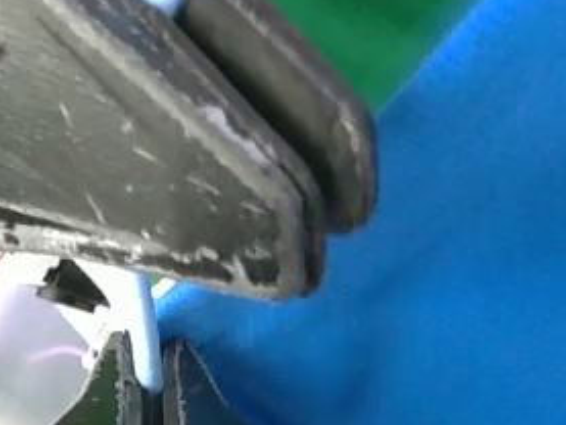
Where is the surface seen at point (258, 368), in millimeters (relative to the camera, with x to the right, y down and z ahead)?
(-4, 25, 128)

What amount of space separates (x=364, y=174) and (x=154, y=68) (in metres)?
0.027

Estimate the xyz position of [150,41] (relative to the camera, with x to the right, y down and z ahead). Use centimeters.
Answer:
(-1.1, -1.4, 6.7)

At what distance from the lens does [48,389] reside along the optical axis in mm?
773

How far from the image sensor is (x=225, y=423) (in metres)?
0.097

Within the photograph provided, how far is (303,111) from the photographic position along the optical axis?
8.2cm

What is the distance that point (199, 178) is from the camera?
0.068 meters

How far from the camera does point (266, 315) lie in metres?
0.127

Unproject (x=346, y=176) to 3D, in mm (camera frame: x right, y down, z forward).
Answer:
(6, -4, 84)

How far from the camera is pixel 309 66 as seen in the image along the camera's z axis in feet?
0.263

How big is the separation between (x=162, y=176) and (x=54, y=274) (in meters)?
0.574

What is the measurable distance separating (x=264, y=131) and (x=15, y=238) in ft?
0.099

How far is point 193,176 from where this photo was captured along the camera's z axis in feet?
0.223

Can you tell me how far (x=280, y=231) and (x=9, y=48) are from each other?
0.095ft

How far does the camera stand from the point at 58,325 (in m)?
0.796

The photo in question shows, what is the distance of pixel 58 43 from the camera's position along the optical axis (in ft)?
0.217
